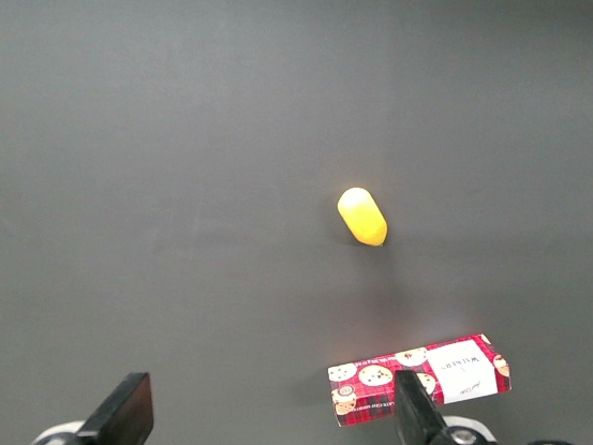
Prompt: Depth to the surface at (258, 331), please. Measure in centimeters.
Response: 61.1 centimeters, roughly.

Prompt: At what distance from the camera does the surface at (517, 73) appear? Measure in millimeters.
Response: Its depth is about 545 millimeters.

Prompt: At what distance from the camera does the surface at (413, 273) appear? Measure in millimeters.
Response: The depth is 592 millimeters.

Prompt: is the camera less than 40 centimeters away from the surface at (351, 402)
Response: No

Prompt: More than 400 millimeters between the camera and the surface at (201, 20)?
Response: Yes

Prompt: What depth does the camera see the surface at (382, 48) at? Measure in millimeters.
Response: The depth is 538 millimeters.

